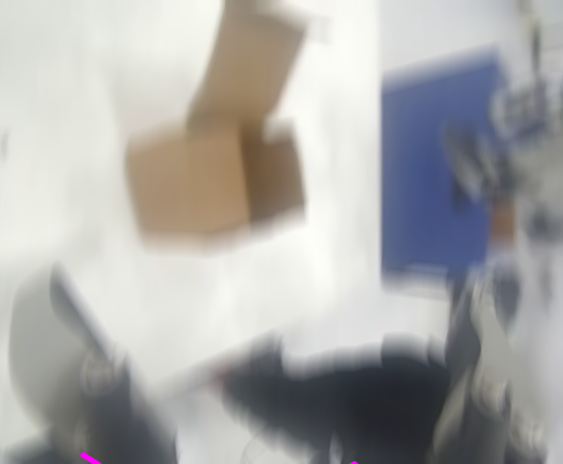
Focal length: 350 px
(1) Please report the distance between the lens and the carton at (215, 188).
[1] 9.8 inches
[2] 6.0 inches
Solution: [1] 9.8 inches
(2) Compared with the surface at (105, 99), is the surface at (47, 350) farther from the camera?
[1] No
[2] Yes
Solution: [1] No
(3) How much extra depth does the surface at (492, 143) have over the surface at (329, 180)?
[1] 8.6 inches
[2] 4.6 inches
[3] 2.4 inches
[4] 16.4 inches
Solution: [2] 4.6 inches
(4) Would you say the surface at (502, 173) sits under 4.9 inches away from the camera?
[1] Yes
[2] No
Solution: [2] No
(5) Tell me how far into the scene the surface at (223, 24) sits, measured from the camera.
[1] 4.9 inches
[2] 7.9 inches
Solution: [2] 7.9 inches
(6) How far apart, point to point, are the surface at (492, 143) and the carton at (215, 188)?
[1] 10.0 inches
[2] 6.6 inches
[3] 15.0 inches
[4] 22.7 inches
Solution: [4] 22.7 inches
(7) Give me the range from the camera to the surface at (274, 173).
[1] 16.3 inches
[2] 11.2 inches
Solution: [2] 11.2 inches
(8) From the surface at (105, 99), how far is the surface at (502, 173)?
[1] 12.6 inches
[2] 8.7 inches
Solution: [1] 12.6 inches
